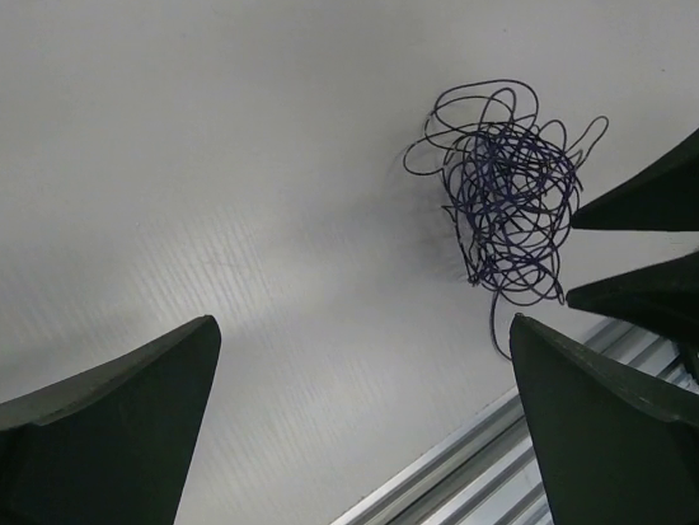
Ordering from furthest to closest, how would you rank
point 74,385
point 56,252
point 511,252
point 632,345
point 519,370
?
point 632,345
point 511,252
point 56,252
point 519,370
point 74,385

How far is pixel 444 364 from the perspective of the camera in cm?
35.2

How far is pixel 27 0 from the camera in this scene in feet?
0.86

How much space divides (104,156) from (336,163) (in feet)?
0.45

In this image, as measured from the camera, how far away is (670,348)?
1.521 ft

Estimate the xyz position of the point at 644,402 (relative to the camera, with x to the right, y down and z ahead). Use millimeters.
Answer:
(49, 23, 81)

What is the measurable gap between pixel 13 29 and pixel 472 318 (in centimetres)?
32.6

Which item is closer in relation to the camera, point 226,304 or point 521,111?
point 226,304

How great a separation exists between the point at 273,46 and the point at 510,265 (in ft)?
0.77

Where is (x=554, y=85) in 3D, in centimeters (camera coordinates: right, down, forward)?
(17.4, -15.1, 42.1)

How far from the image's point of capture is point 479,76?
0.39 m

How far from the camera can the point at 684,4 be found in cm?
52.1

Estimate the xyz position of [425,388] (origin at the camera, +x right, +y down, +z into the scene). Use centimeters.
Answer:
(5.1, 8.9, 34.4)

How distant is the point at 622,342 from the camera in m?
0.44

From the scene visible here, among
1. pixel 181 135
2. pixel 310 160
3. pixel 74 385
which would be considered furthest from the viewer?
pixel 310 160

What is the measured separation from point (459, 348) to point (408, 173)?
0.13m

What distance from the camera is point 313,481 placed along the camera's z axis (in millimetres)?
308

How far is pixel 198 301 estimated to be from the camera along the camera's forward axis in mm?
285

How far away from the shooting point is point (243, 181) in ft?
0.99

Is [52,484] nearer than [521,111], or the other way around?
[52,484]

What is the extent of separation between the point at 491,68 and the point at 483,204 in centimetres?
11.4

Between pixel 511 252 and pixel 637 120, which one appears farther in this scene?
pixel 637 120

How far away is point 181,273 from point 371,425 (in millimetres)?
156
